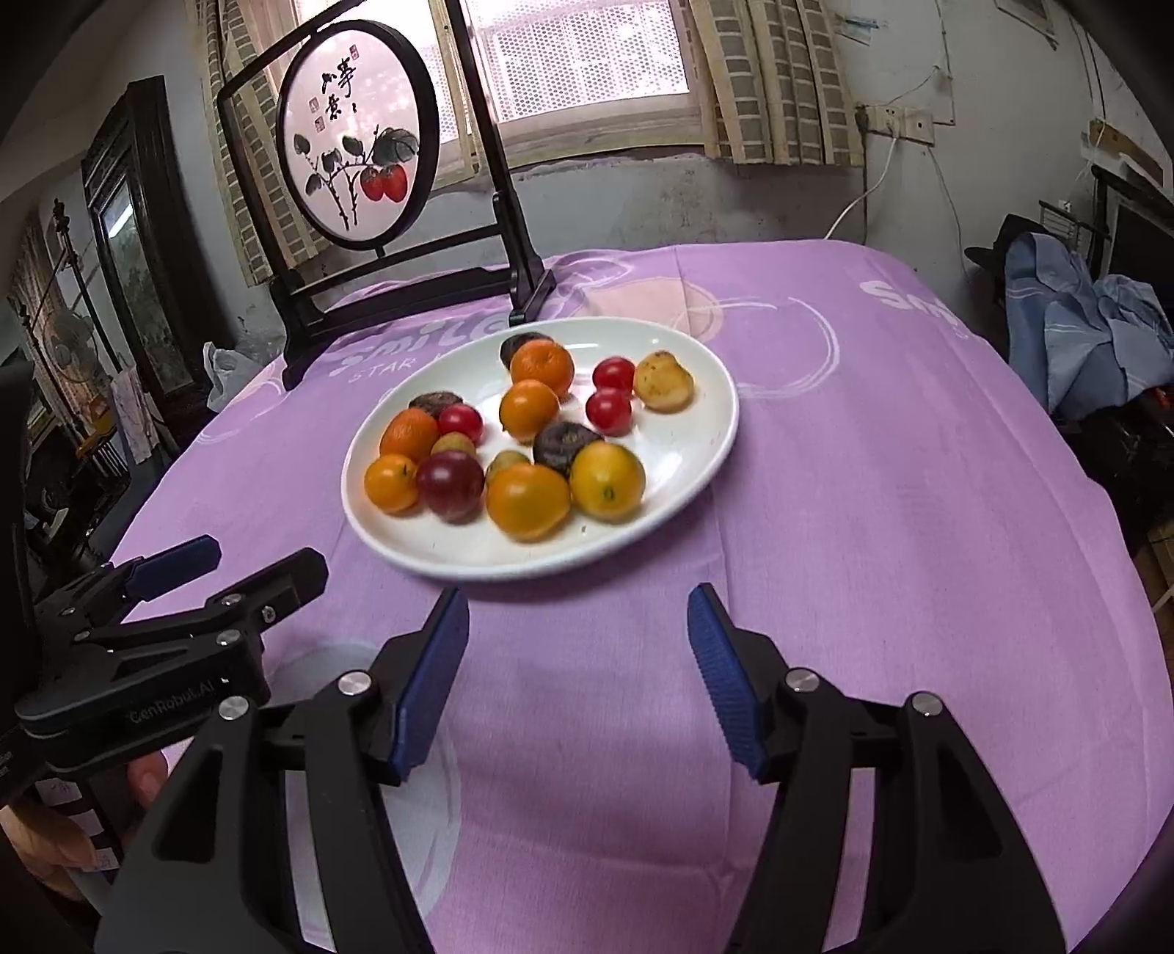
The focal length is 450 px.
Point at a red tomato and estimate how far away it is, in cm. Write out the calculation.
Position in the image: (609, 409)
Edge pixels: (586, 412), (631, 412)
Size in the image = 631 − 586 = 45 px
Actual size ≈ 2.7 cm
Distance from the camera = focal length × actual size ÷ size in the image = 450 × 2.7 ÷ 45 = 27.0 cm
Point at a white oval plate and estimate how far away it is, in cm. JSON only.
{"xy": [682, 448], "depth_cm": 26.0}
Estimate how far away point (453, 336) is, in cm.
45.0
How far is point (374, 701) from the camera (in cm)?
7.2
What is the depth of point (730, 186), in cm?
82.4
